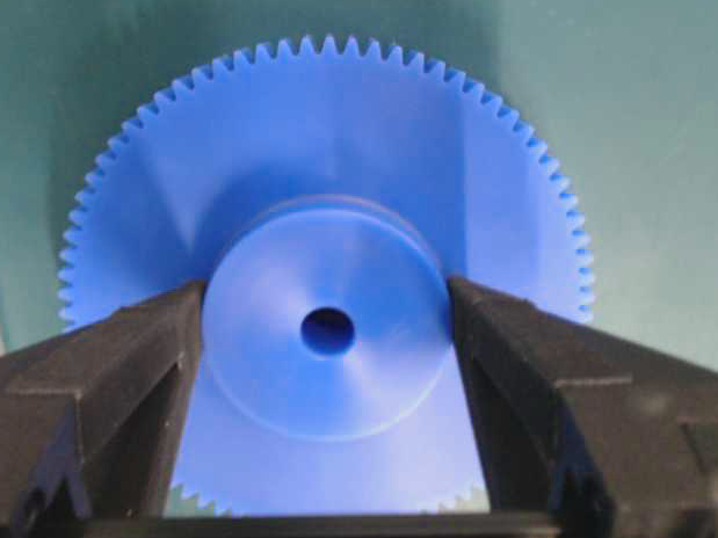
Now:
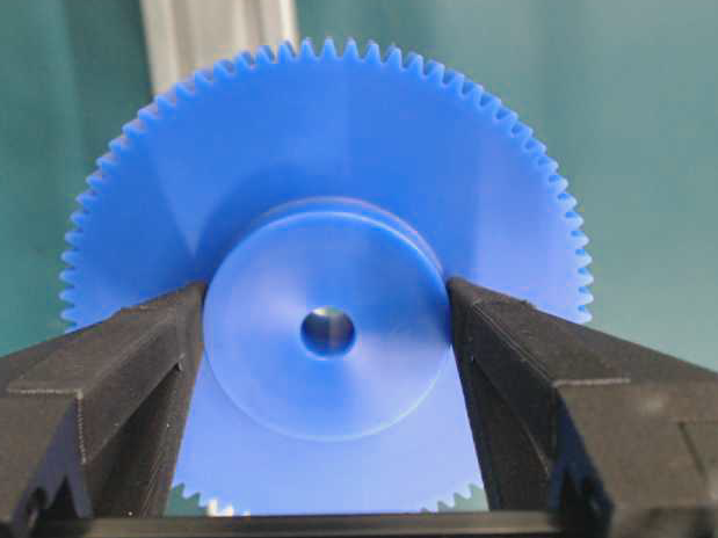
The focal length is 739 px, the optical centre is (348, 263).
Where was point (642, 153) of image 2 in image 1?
out of view
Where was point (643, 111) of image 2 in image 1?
out of view
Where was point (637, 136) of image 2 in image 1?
out of view
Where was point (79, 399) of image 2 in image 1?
on the gripper
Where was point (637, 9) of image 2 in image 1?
out of view
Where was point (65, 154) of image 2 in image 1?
out of view
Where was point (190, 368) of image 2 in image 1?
moved
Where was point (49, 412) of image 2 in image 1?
on the gripper
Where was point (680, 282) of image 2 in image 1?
out of view
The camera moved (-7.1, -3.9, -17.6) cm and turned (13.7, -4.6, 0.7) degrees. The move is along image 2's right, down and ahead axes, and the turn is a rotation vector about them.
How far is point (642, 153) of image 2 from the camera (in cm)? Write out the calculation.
In image 1: out of view, so can't triangulate
Estimated depth ≈ 33.8 cm
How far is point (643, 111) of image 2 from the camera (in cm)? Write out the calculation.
In image 1: out of view, so can't triangulate
Estimated depth ≈ 33.6 cm
